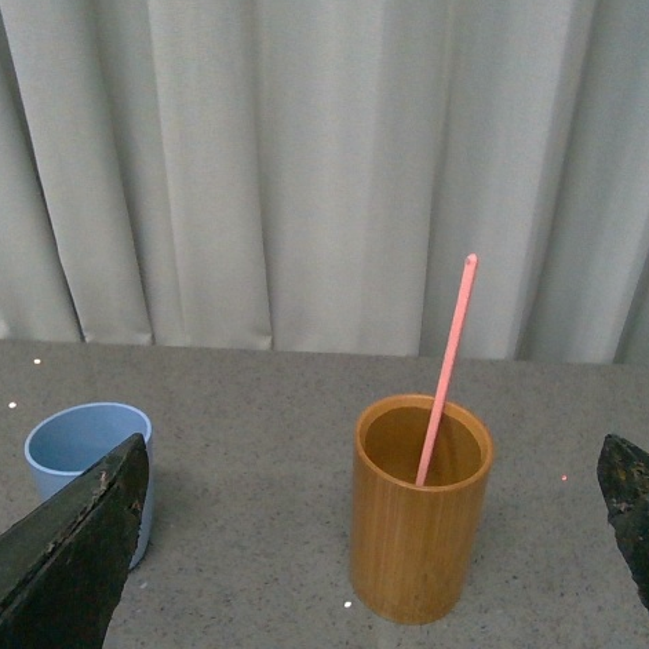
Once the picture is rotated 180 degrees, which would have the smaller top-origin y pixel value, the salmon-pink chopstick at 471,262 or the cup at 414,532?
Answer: the cup
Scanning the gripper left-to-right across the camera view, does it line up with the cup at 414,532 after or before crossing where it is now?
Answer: after
